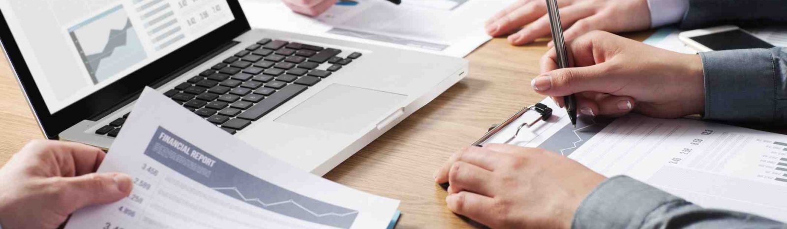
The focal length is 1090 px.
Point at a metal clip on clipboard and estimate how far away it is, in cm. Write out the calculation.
Location: (511, 119)
Opposite edges: (472, 145), (550, 108)
Size in the image = √((550 - 472)² + (145 - 108)²) = 86 px
True size ≈ 7.3 cm
Distance = focal length · true size / size in the image = 1090 · 7.3 / 86 = 92.5 cm
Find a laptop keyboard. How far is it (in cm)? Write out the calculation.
Location: (251, 83)
Opposite edges: (98, 133), (360, 52)
Size in the image = √((360 - 98)² + (133 - 52)²) = 274 px
True size ≈ 25.1 cm
Distance = focal length · true size / size in the image = 1090 · 25.1 / 274 = 99.9 cm
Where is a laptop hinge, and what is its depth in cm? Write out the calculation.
Location: (167, 79)
Opposite edges: (89, 119), (235, 41)
Size in the image = √((235 - 89)² + (119 - 41)²) = 166 px
True size ≈ 15.9 cm
Distance = focal length · true size / size in the image = 1090 · 15.9 / 166 = 104.4 cm
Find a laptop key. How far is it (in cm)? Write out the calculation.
Location: (272, 102)
Opposite edges: (230, 120), (305, 85)
Size in the image = √((305 - 230)² + (120 - 85)²) = 83 px
True size ≈ 7.2 cm
Distance = focal length · true size / size in the image = 1090 · 7.2 / 83 = 94.6 cm
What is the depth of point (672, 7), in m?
1.090
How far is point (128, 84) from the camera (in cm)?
98.0
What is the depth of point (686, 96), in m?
0.909
